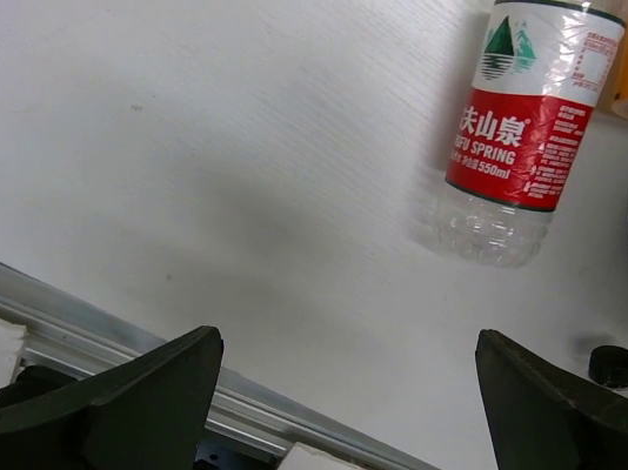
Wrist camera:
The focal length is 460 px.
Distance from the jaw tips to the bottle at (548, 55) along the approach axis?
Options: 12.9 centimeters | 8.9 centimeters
12.9 centimeters

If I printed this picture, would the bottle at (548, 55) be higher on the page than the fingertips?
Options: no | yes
yes

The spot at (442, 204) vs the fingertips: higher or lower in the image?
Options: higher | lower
higher

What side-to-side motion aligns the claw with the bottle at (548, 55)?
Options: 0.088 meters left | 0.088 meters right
0.088 meters right

